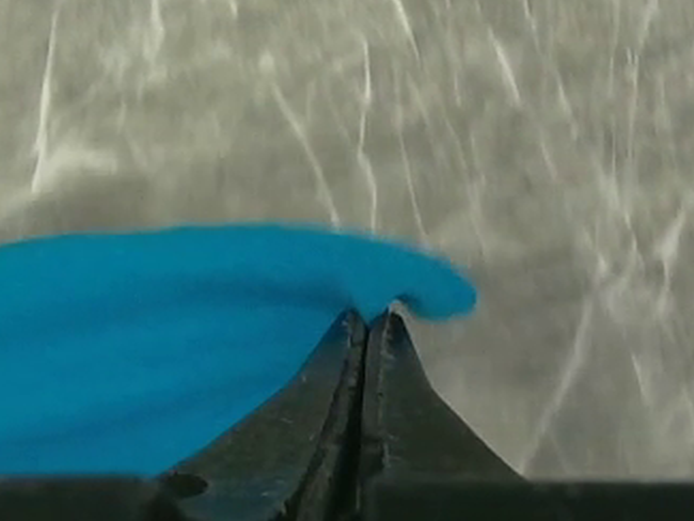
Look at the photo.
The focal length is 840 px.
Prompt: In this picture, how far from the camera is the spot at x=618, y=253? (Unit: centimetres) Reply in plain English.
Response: The range from the camera to the spot at x=618, y=253 is 27.4 centimetres.

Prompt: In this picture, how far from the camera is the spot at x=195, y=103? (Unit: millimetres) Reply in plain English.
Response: The depth of the spot at x=195, y=103 is 253 millimetres.

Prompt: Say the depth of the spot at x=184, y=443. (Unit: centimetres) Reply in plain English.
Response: The distance from the camera to the spot at x=184, y=443 is 23.9 centimetres.

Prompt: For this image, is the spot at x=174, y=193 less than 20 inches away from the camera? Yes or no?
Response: yes

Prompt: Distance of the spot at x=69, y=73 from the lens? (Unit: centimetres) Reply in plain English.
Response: The distance from the camera to the spot at x=69, y=73 is 24.8 centimetres.

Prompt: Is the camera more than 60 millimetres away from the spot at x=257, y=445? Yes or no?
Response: yes

